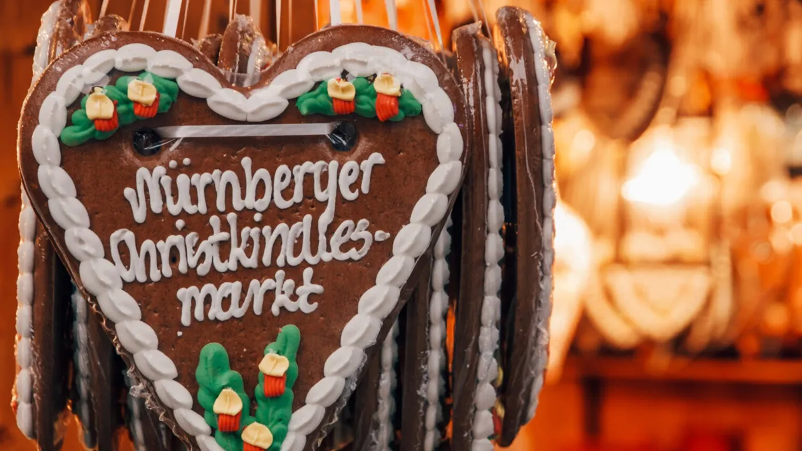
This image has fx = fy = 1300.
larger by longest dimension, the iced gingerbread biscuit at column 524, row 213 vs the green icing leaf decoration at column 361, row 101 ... iced gingerbread biscuit
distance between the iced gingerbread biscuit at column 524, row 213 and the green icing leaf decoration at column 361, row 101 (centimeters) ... 7.3
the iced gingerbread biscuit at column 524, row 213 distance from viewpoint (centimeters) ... 46.6
